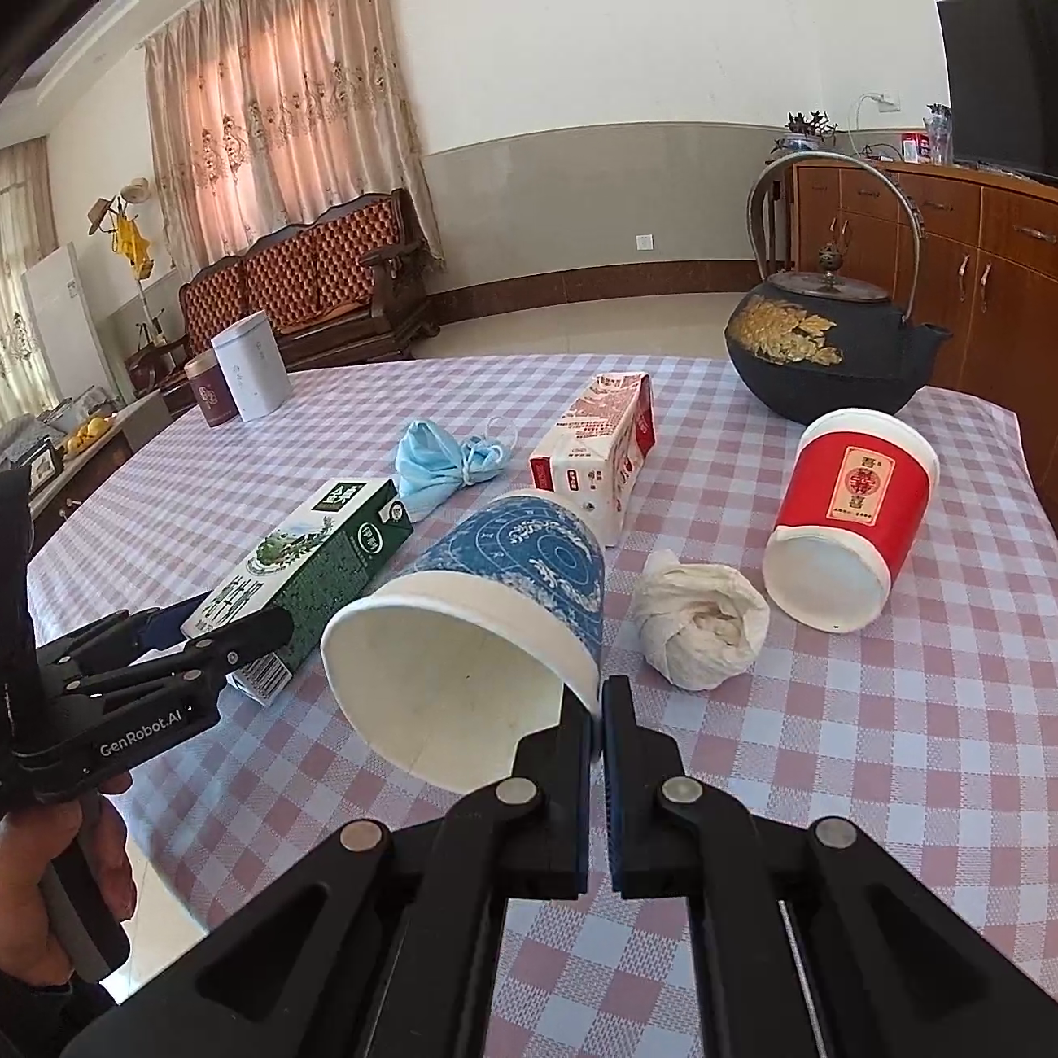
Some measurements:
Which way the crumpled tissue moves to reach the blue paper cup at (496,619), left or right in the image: left.
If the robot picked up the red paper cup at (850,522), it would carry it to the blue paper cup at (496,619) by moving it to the left in the frame.
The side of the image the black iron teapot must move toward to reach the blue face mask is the left.
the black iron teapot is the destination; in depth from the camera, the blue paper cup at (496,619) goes farther
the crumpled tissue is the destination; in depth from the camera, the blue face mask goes closer
